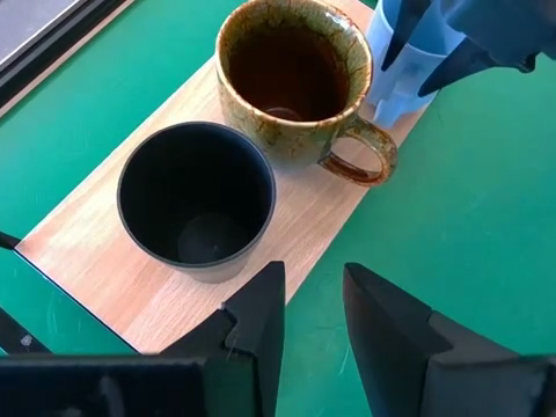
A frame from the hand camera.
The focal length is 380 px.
Q1. Which horizontal direction in the camera image points from the brown-gold mug @ <294, 58> toward the black cup @ <197, 185>: left or right?
A) left
B) right
A1. A

Q2. Horizontally speaking, is the brown-gold mug @ <294, 58> between the black cup @ <197, 185> and the right edge of the image?
A) no
B) yes
A2. B

